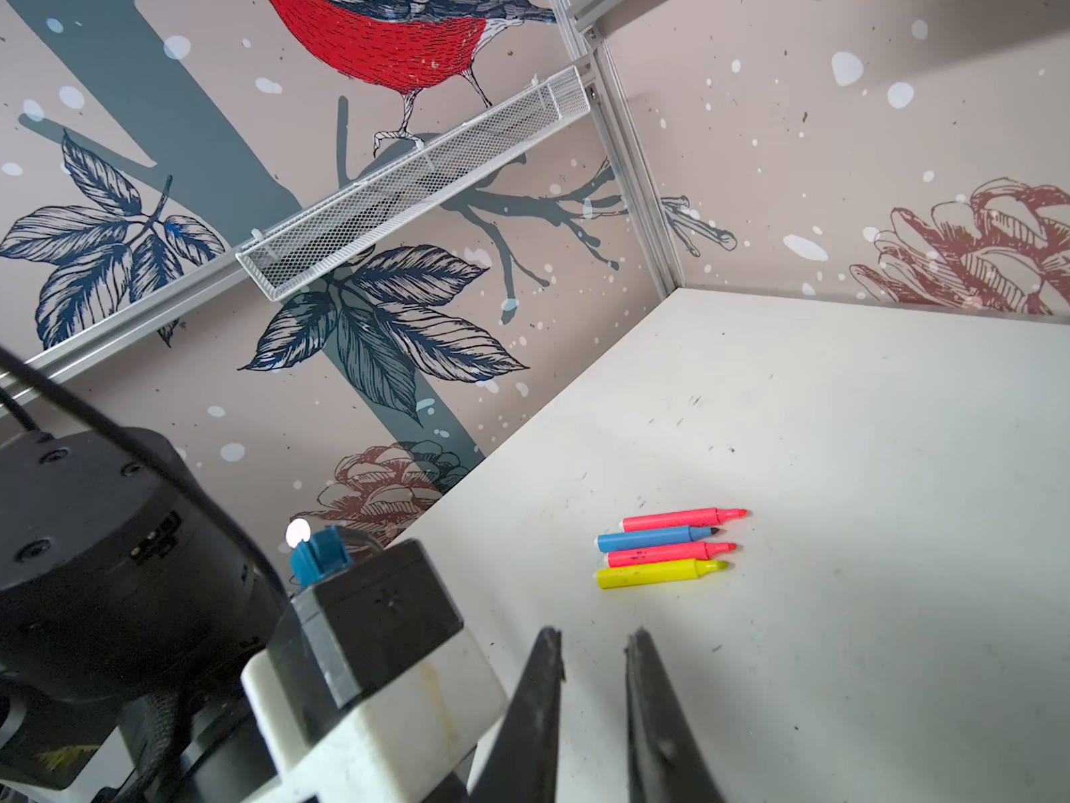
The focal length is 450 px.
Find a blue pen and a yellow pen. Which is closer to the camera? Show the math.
Blue pen: pixel (638, 539), depth ≈ 42.9 cm
Yellow pen: pixel (679, 570), depth ≈ 38.9 cm
Compare the depths: 38.9 < 42.9
Closer: yellow pen
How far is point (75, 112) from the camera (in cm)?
43.4
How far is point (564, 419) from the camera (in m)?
0.659
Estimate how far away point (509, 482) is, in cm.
60.4
